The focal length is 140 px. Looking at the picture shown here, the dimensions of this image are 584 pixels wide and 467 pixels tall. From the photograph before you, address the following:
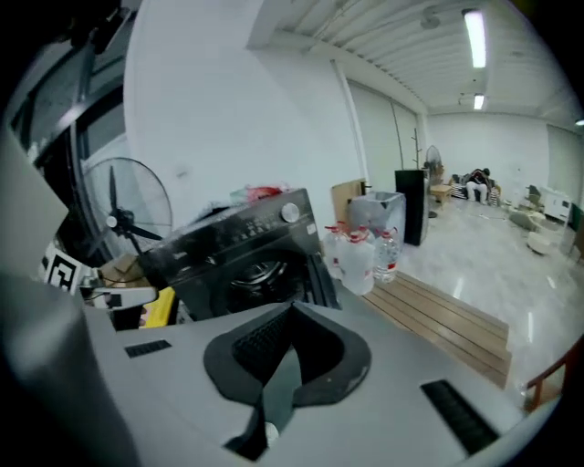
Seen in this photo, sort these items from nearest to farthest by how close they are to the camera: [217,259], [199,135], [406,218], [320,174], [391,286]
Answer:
[217,259], [199,135], [391,286], [320,174], [406,218]

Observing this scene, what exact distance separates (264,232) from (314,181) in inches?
40.46

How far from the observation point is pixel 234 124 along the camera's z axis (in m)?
0.855

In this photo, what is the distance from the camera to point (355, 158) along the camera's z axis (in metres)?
1.461

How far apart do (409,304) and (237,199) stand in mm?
1377

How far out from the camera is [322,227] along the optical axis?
146.0cm

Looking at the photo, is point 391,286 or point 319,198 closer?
point 391,286

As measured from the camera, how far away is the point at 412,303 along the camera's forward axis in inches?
32.39

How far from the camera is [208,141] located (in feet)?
2.669

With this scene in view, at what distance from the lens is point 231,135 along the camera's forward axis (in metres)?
0.871

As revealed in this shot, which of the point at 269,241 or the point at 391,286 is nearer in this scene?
the point at 269,241

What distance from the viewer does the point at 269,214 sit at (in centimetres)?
43.5

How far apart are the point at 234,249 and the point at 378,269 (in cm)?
123.0

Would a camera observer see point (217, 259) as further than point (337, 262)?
No

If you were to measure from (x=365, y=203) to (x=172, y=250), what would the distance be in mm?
1537

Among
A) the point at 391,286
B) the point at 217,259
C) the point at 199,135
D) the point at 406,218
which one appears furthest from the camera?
the point at 406,218

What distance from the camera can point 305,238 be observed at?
522mm

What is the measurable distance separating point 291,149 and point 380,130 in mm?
1821

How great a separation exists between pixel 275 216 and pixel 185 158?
945 millimetres

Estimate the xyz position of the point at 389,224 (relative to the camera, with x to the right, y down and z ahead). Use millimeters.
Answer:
(924, -91, 1184)

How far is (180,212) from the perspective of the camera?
0.854m

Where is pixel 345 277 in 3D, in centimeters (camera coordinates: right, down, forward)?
(41.5, 35.4, 105.1)

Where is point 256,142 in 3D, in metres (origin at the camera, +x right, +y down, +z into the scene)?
(-0.301, -0.739, 0.970)
